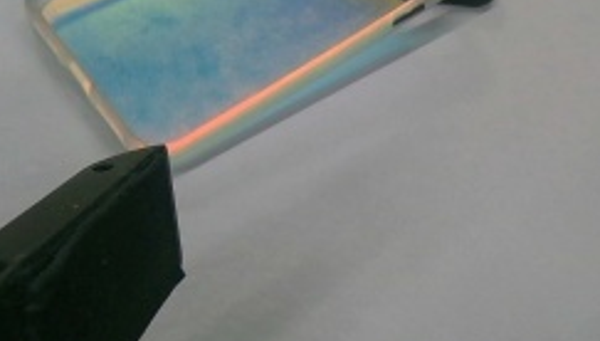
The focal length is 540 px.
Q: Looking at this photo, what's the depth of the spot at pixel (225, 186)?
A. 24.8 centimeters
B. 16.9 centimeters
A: B. 16.9 centimeters
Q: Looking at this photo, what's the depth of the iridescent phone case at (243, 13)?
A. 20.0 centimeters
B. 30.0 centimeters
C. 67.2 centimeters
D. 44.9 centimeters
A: A. 20.0 centimeters
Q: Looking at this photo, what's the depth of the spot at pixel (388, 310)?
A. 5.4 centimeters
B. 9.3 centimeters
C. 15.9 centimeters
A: C. 15.9 centimeters
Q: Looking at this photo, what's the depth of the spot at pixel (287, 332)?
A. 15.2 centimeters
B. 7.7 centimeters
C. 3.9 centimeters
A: A. 15.2 centimeters
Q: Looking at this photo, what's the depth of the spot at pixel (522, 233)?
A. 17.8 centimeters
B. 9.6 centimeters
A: A. 17.8 centimeters
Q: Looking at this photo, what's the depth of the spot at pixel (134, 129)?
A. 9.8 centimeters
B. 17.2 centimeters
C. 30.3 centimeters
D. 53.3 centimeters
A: B. 17.2 centimeters
